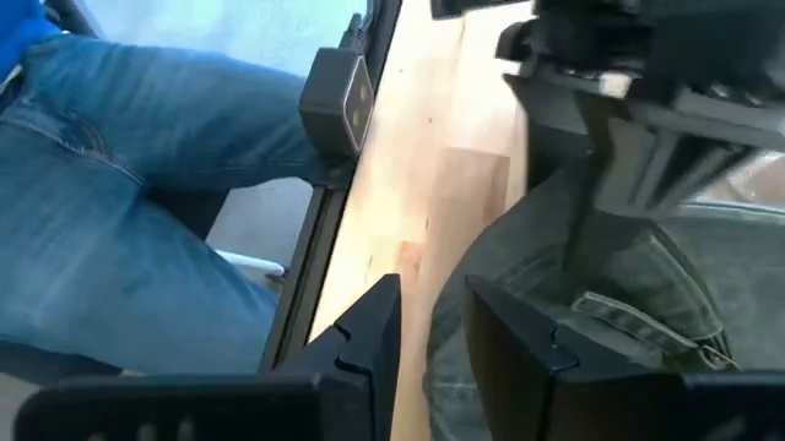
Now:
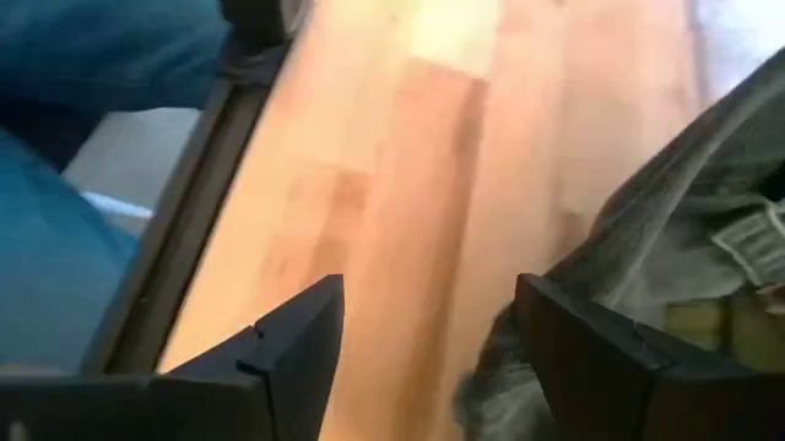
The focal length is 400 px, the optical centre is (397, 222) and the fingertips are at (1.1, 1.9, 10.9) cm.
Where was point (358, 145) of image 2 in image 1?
[412, 222]
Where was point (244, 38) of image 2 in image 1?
[327, 159]
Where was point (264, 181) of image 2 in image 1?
[350, 256]
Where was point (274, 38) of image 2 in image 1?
[347, 155]
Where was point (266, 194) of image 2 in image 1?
[352, 265]
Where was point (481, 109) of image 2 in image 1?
[505, 177]
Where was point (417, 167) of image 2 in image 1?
[457, 232]
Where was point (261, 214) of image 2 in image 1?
[351, 279]
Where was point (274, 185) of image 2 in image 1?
[357, 258]
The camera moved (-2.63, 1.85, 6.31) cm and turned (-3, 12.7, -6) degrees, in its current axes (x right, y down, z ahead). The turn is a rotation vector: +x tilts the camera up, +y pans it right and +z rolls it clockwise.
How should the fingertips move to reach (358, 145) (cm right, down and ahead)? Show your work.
In image 1: (412, 222)
Lens distortion: small
Corrected for the turn = (412, 222) rotated by (3, -12.7, 6) degrees = (324, 198)
Parallax in y = 198 - 145 = 53 px
Pixels from centre = 198 - 222 = -24 px
Depth = (focal length * move down - pixels from centre * move ahead) / parallax = (400 * 1.85 - (-24) * 6.31) / 53 = (740 - (-151.44)) / 53 = 891.44 / 53 = 16.8 cm
Right of the camera = (x - centre x) * depth / focal length = (358 - 397) * 16.8 / 400 = -1.6 cm
Down from the camera = (y - centre y) * depth / focal length = (145 - 222) * 16.8 / 400 = -3.2 cm
Offset = (right, down, depth) - fingertips = (-1.6, -3.2, 16.8) - (1.1, 1.9, 10.9) = (-2.7, -5.1, 5.9) cm
Between the fingers? no
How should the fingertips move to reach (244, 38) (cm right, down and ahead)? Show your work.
In image 1: (327, 159)
Lens distortion: small
Corrected for the turn = (327, 159) rotated by (3, -12.7, 6) degrees = (238, 120)
Parallax in y = 120 - 38 = 82 px
Pixels from centre = 120 - 222 = -102 px
Depth = (focal length * move down - pixels from centre * move ahead) / parallax = (400 * 1.85 - (-102) * 6.31) / 82 = (740 - (-643.62)) / 82 = 1383.62 / 82 = 16.9 cm
Right of the camera = (x - centre x) * depth / focal length = (244 - 397) * 16.9 / 400 = -6.5 cm
Down from the camera = (y - centre y) * depth / focal length = (38 - 222) * 16.9 / 400 = -7.8 cm
Offset = (right, down, depth) - fingertips = (-6.5, -7.8, 16.9) - (1.1, 1.9, 10.9) = (-7.6, -9.7, 6.0) cm
Between the fingers? no
